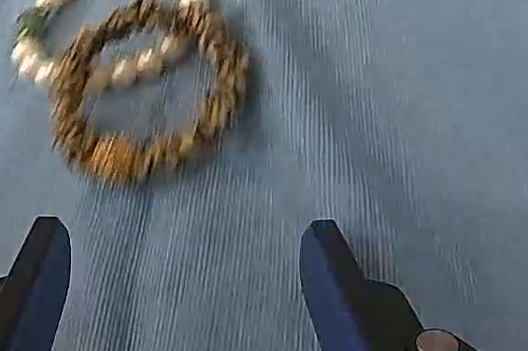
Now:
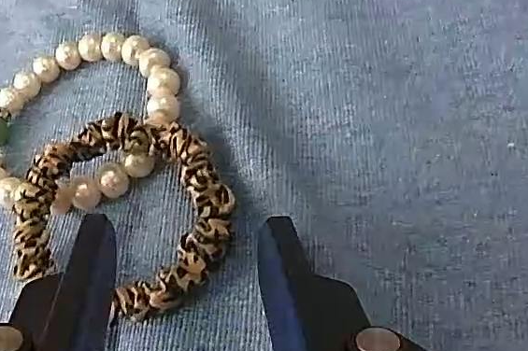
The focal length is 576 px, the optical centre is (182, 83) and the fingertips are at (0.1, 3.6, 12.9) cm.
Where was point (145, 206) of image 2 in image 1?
[177, 87]
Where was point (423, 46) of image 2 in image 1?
out of view
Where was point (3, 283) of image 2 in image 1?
[39, 158]
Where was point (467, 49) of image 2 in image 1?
out of view
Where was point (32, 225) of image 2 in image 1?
[73, 98]
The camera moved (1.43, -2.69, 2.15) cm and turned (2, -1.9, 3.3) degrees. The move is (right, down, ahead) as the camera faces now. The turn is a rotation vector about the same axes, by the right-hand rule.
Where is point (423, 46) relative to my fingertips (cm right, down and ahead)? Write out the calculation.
Same point in image 1: out of view, so can't triangulate
Depth by eye ≈ 14.8 cm
Right of the camera ≈ 6.6 cm
Down from the camera ≈ -1.0 cm
From the fingertips = (right, down, depth) − fingertips = (6.6, -1.0, 14.8) − (0.1, 3.6, 12.9) = (6.5, -4.6, 1.9) cm
Between the fingers? no
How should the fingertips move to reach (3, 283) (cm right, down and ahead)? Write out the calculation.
Same point in image 1: (39, 158)
Lens distortion: too large to triangulate
Depth by eye ≈ 15.0 cm
Right of the camera ≈ -5.0 cm
Down from the camera ≈ 5.6 cm
From the fingertips = (right, down, depth) − fingertips = (-5.0, 5.6, 15.0) − (0.1, 3.6, 12.9) = (-5.1, 2.0, 2.1) cm
Between the fingers? no
